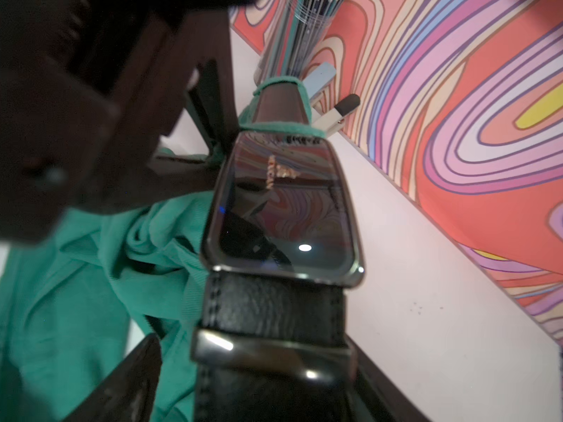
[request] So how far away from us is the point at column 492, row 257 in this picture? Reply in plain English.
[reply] Roughly 21.9 inches.
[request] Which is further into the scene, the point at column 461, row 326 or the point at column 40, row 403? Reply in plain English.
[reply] The point at column 461, row 326 is more distant.
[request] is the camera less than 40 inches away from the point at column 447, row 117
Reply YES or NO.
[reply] YES
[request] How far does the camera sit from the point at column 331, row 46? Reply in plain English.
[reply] 18.7 inches.
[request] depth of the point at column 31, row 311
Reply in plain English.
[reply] Looks like 8.0 inches.
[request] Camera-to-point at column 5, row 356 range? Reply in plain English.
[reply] I'd estimate 7.2 inches.
